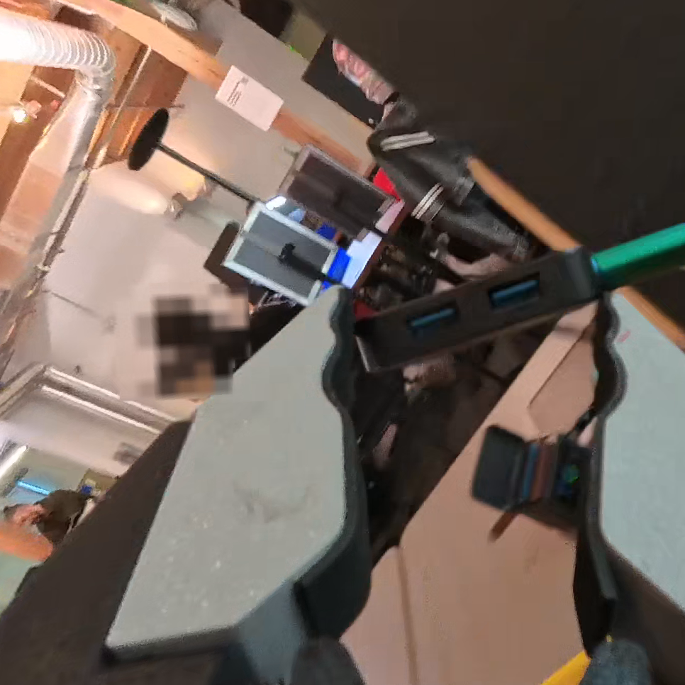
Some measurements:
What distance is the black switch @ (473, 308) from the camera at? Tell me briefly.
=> Depth: 12.6 centimetres.
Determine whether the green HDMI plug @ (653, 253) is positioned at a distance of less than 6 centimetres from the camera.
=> No.
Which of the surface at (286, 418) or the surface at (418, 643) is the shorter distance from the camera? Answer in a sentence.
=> That would be the surface at (286, 418).
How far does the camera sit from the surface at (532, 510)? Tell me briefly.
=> Somewhere near 46.8 centimetres.
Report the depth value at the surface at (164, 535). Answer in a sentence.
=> It's about 8.0 centimetres away.
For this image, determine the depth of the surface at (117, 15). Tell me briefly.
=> 421.0 centimetres from the camera.
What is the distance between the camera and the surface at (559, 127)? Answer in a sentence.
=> I'd estimate 33.8 centimetres.
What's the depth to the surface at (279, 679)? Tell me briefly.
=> Estimated at 7.1 centimetres.
